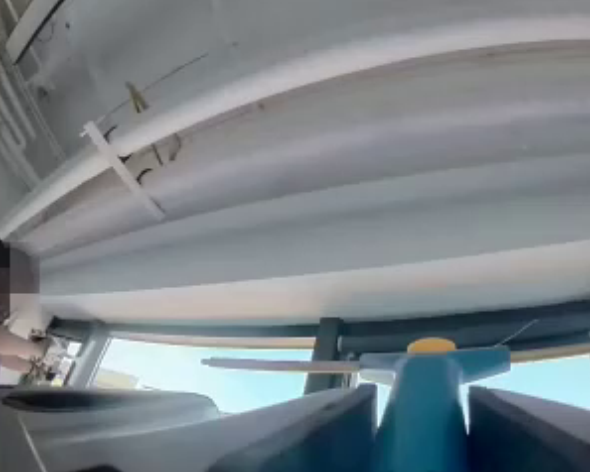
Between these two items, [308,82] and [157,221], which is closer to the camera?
[308,82]

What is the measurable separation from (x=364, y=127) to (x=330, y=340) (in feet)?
1.971

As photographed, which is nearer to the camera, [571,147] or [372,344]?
[571,147]

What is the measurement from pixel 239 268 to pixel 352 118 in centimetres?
52.6

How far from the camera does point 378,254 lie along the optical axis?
0.690 metres

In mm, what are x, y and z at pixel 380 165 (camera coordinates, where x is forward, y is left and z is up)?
(700, -197, 173)

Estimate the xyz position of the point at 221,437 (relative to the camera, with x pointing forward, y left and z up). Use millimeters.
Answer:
(72, 22, -49)

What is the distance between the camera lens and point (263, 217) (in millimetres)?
954

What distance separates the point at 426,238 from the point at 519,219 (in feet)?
0.745

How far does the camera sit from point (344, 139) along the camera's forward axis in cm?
67.0

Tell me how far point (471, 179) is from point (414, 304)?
375 mm

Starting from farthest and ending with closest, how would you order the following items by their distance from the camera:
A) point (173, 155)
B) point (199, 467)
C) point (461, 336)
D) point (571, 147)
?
point (173, 155) > point (461, 336) > point (571, 147) > point (199, 467)

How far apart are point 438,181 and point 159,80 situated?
79.3 centimetres

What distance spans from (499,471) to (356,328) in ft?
2.786

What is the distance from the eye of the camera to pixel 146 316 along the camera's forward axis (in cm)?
138.9

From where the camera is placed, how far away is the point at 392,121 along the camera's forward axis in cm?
59.7

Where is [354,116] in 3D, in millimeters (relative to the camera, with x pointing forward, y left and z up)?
(645, -119, 269)

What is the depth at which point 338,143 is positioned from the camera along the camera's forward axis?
0.683m

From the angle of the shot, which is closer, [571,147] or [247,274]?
[571,147]

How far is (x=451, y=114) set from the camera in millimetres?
532

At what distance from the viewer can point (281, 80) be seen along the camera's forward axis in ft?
2.086

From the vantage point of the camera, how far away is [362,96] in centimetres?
65.3

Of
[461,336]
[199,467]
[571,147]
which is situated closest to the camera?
[199,467]
